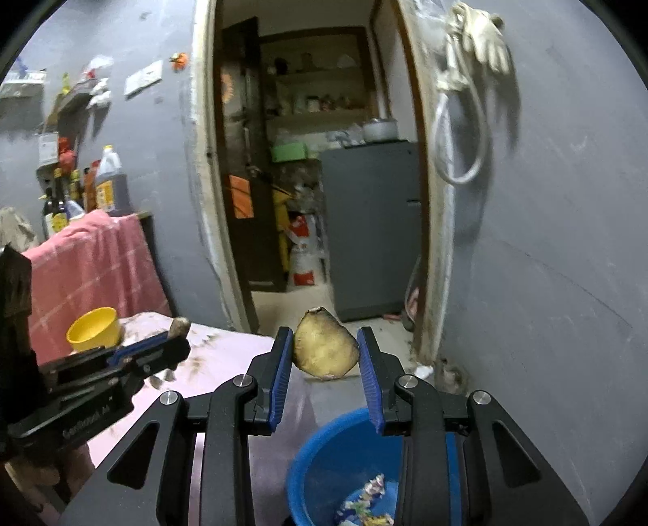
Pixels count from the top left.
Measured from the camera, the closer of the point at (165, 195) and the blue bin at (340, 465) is the blue bin at (340, 465).
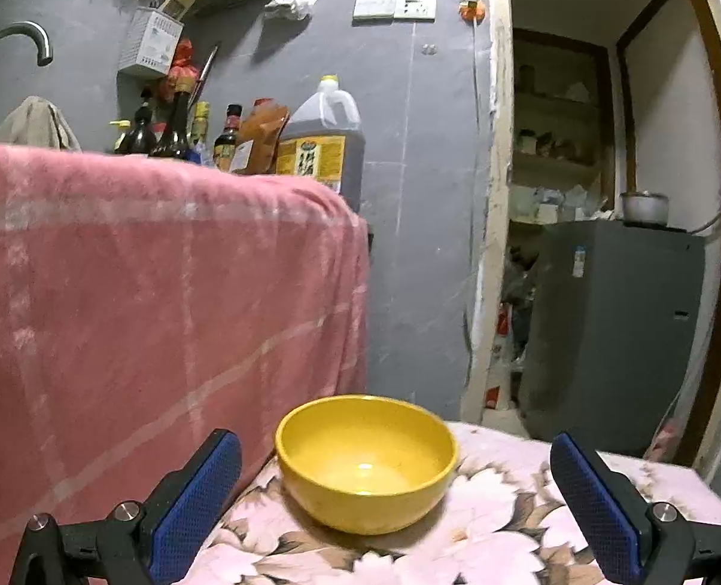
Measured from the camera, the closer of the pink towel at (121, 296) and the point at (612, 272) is the pink towel at (121, 296).
